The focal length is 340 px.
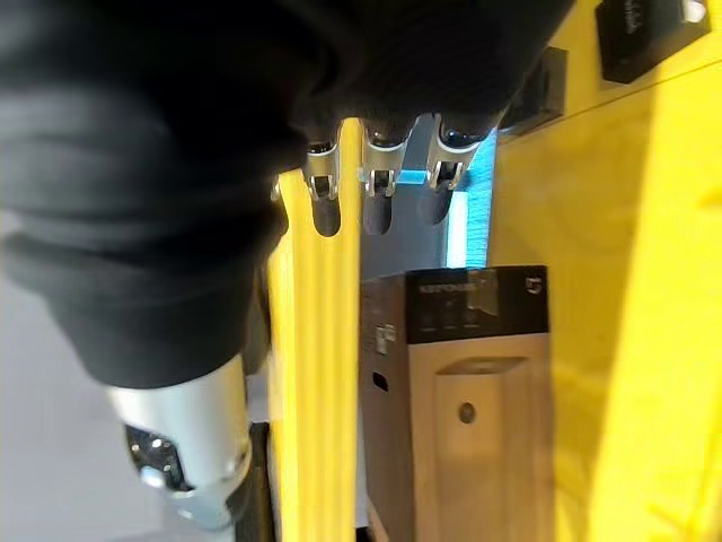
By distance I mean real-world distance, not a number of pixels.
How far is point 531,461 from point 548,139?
0.516 meters

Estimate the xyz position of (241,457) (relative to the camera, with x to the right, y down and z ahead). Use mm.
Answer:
(-28, 45, 88)

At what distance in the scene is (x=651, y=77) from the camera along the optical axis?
1.281ft

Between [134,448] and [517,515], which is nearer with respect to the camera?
[134,448]

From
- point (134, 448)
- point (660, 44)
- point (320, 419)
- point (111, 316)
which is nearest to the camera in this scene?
point (111, 316)

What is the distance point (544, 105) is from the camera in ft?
1.697

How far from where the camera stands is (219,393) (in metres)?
0.073

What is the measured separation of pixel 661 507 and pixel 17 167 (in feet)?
2.062

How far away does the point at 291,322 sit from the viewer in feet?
0.830

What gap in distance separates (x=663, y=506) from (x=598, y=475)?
0.085m

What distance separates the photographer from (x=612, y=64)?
0.411m

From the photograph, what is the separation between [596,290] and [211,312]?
0.546m

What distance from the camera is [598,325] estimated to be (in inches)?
18.45

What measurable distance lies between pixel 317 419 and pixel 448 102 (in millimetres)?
253

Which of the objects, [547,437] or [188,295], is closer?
[188,295]

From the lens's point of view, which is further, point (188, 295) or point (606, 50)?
point (606, 50)

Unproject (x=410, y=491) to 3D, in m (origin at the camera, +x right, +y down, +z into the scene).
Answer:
(0.090, 0.319, 0.521)

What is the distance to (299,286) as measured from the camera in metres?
0.251

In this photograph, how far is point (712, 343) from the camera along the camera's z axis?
0.354 metres

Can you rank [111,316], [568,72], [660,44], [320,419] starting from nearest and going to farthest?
1. [111,316]
2. [320,419]
3. [660,44]
4. [568,72]

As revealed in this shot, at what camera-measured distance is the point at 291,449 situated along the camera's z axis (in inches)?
10.65

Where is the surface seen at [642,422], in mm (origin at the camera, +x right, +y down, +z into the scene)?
(364, 175, 421)

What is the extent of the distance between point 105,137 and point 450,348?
1.728ft
